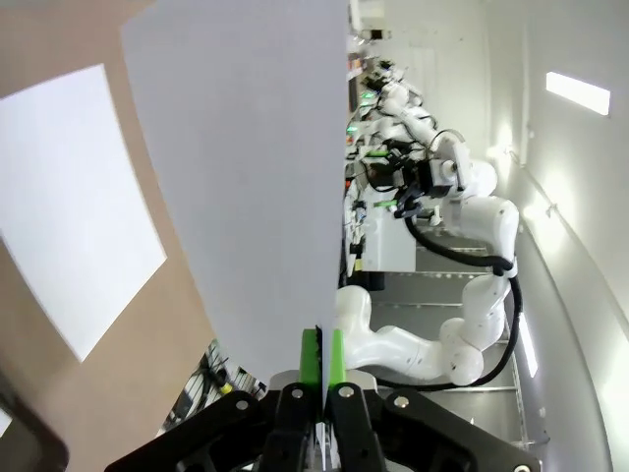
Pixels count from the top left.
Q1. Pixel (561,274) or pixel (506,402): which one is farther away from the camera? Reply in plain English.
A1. Pixel (506,402) lies farther out.

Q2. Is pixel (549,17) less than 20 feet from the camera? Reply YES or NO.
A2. YES

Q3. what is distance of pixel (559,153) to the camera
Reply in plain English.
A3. Around 8.7 feet.

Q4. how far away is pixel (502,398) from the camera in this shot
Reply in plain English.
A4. About 10.3 feet.

